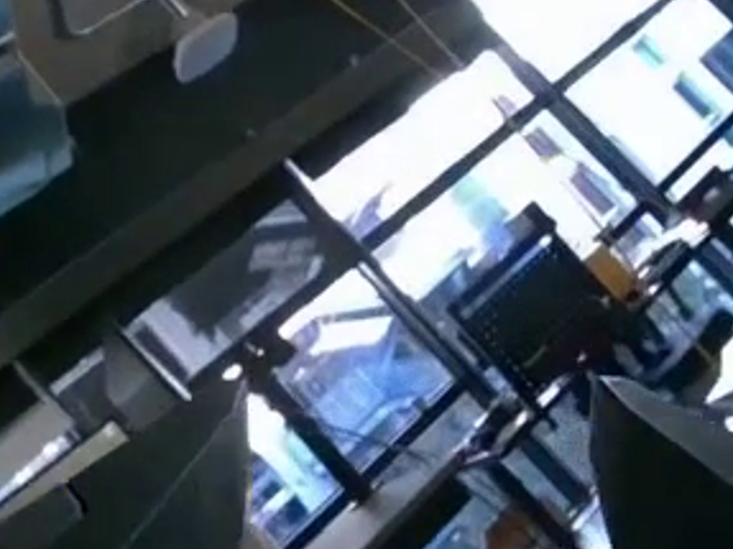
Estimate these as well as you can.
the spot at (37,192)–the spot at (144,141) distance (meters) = 0.506
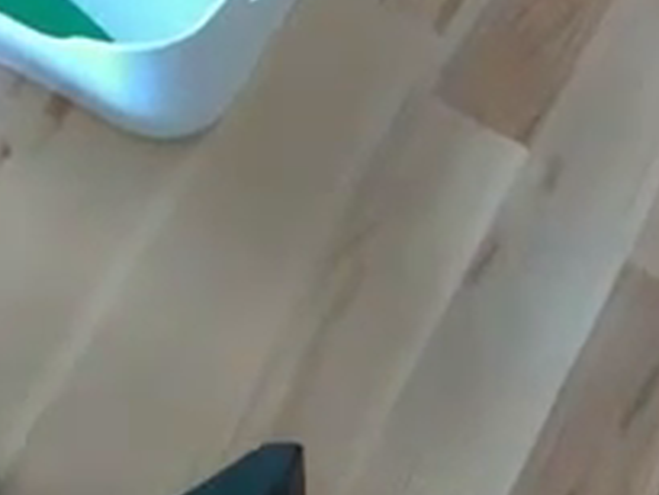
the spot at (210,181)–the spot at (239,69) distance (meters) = 0.036
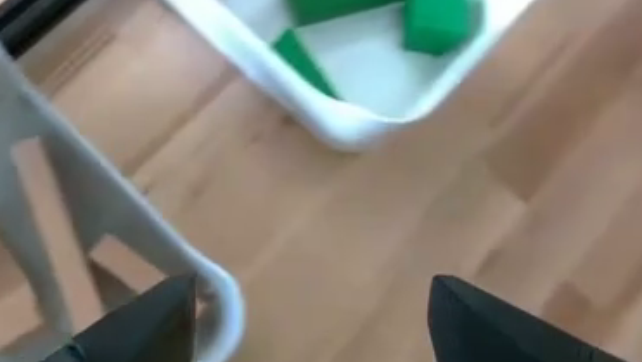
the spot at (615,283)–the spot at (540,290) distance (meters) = 0.048
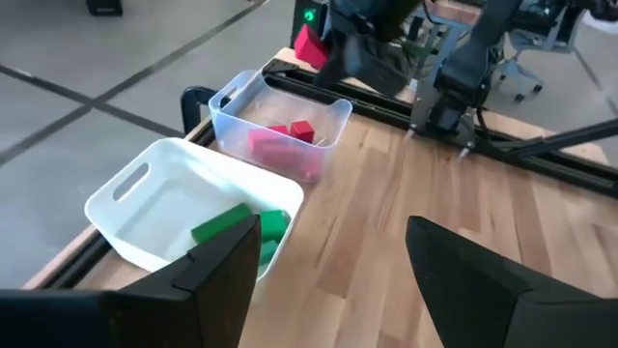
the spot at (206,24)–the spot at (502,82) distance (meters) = 2.805
